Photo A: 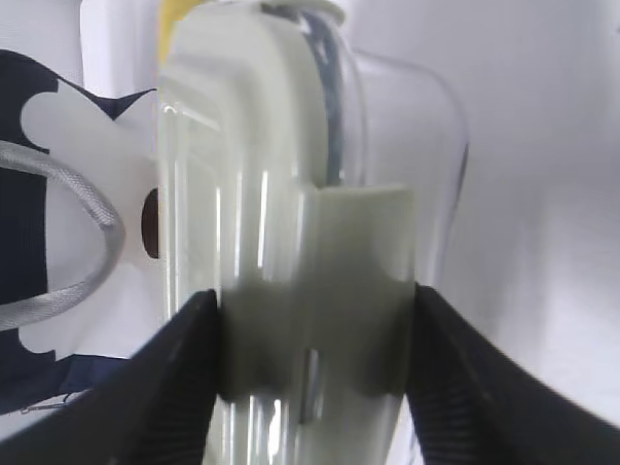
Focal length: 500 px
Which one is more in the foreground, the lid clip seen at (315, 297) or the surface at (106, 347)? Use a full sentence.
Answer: From the camera's viewpoint, the closer of the lid clip seen at (315, 297) and the surface at (106, 347) is the lid clip seen at (315, 297).
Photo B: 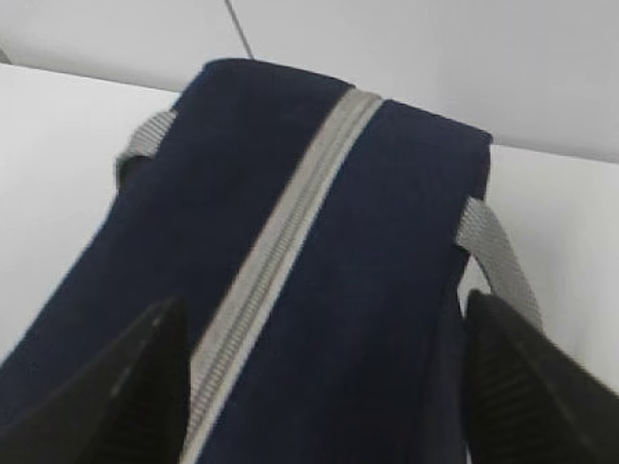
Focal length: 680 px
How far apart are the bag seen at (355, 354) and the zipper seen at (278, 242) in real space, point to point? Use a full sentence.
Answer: The bag seen at (355, 354) and the zipper seen at (278, 242) are 4.6 centimetres apart.
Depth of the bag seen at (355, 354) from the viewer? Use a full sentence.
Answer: Seen from the camera, the bag seen at (355, 354) lies at a depth of 19.7 centimetres.
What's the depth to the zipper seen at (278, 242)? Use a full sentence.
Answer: Seen from the camera, the zipper seen at (278, 242) lies at a depth of 22.1 centimetres.
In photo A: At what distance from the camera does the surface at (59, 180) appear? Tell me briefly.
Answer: The depth of the surface at (59, 180) is 33.8 centimetres.
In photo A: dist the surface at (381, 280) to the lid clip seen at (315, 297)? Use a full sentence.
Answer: The distance separating the surface at (381, 280) and the lid clip seen at (315, 297) is roughly 1.4 centimetres.
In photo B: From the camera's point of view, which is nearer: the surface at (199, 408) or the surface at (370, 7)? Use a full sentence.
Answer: In the comparison between the surface at (199, 408) and the surface at (370, 7), the closer to the camera is the surface at (199, 408).
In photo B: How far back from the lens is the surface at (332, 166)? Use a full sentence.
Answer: The camera is separated from the surface at (332, 166) by 24.1 centimetres.
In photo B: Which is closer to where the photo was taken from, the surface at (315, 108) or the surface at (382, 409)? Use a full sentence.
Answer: From the camera's viewpoint, the closer of the surface at (315, 108) and the surface at (382, 409) is the surface at (382, 409).
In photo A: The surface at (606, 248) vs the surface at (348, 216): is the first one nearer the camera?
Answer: No
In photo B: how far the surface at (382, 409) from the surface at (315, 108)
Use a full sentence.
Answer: A string stretched from the surface at (382, 409) to the surface at (315, 108) would measure 12.1 centimetres.
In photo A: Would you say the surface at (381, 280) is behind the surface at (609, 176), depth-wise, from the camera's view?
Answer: No
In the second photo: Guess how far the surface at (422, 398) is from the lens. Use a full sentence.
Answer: The range from the camera to the surface at (422, 398) is 19.0 centimetres.
